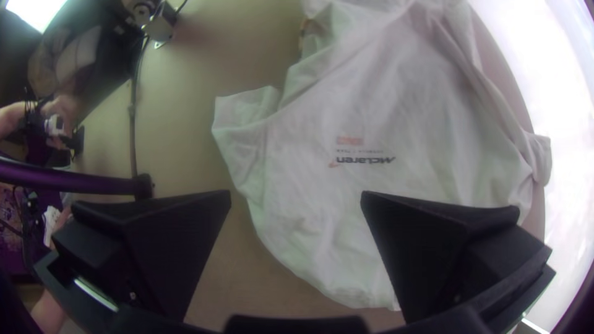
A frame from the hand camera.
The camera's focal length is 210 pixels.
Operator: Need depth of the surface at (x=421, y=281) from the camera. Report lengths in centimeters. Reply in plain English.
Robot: The camera sees the surface at (x=421, y=281) at a depth of 5.4 centimeters.
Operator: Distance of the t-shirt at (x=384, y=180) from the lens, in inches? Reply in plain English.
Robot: The estimated depth of the t-shirt at (x=384, y=180) from the camera is 9.8 inches.
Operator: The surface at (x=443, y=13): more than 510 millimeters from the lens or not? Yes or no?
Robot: no
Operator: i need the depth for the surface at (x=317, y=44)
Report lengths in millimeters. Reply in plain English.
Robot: The camera sees the surface at (x=317, y=44) at a depth of 279 millimeters.
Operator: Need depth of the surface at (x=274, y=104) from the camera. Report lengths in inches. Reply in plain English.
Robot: The surface at (x=274, y=104) is at a depth of 11.0 inches.
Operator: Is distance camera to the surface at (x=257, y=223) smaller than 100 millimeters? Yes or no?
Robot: no
